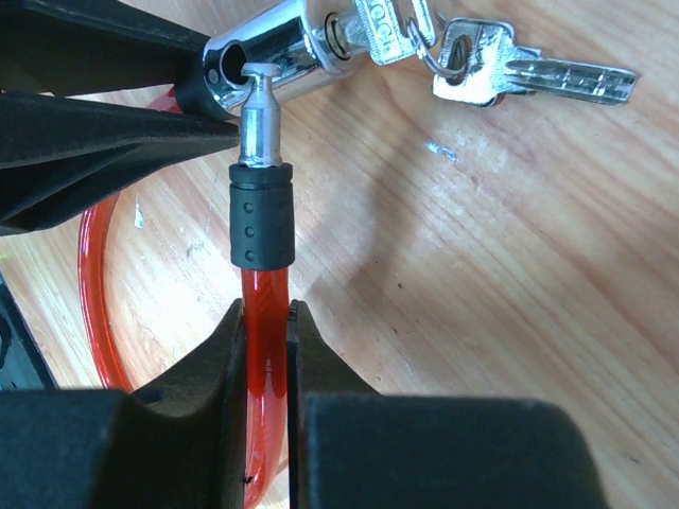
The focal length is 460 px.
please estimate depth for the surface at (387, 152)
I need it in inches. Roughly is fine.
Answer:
5 inches
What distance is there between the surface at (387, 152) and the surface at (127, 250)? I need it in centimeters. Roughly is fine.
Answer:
17 centimeters
